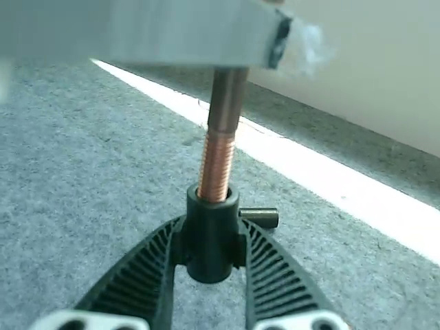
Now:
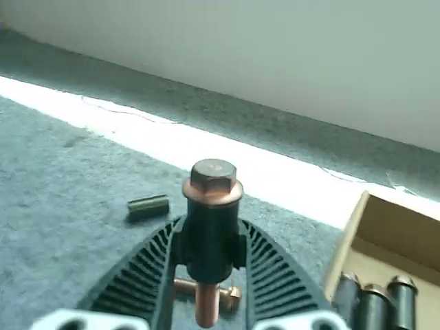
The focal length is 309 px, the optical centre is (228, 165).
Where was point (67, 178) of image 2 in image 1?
[185, 175]
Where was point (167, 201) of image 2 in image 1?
[276, 215]
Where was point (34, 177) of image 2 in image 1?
[157, 168]
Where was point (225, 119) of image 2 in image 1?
[334, 141]
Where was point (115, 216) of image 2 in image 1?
hidden
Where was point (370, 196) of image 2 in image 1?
out of view
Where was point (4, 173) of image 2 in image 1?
[133, 160]
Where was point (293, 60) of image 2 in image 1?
[421, 90]
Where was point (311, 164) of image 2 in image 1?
[429, 205]
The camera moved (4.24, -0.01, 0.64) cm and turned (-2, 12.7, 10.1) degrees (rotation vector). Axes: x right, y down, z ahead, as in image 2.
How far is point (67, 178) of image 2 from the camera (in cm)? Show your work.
Match in image 1: (185, 175)
Lens distortion: small
Corrected for the turn = (185, 175) rotated by (2, -12.7, -10.1) degrees = (114, 179)
Shift in x = 114 - 67 = 47 px
Pixels from centre = 114 - 228 = -114 px
Depth = (focal length * move right - pixels from centre * move ahead) / shift = (309 * 4.24 - (-114) * 0.64) / 47 = (1310.16 - (-72.96)) / 47 = 1383.12 / 47 = 29.4 cm
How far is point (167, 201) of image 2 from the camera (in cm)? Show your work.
Match in image 1: (276, 215)
Lens distortion: small
Corrected for the turn = (276, 215) rotated by (2, -12.7, -10.1) degrees = (214, 200)
Shift in x = 214 - 167 = 47 px
Pixels from centre = 214 - 228 = -14 px
Depth = (focal length * move right - pixels from centre * move ahead) / shift = (309 * 4.24 - (-14) * 0.64) / 47 = (1310.16 - (-8.96)) / 47 = 1319.12 / 47 = 28.1 cm
